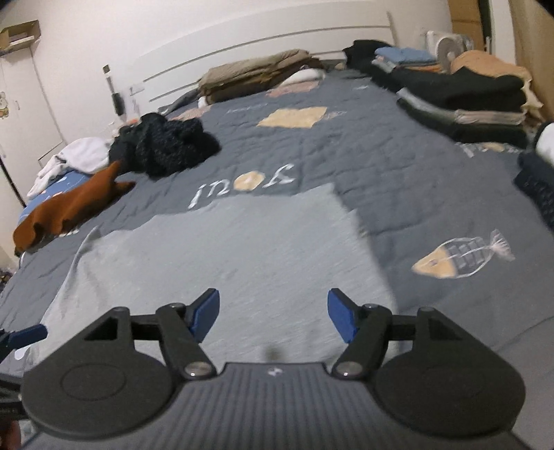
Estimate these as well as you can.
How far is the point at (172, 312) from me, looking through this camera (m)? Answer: 0.088 m.
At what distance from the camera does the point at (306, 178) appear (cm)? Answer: About 43.9 cm from the camera.
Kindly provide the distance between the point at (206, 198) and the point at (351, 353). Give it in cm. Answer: Roughly 43.7 cm.
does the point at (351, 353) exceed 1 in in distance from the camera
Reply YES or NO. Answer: YES
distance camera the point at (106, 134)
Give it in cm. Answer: 172.5 cm.
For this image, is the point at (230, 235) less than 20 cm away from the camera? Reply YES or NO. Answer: NO
